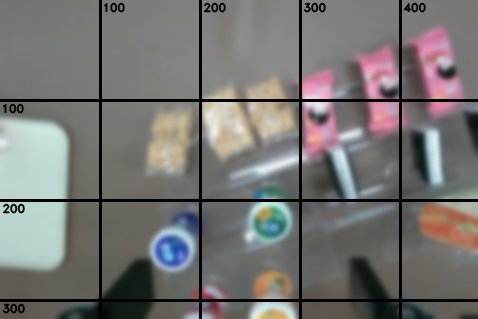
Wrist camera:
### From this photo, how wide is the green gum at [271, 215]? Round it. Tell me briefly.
About 6 cm, judging by the image.

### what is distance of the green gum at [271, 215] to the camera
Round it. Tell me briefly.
Its depth is about 43 cm.

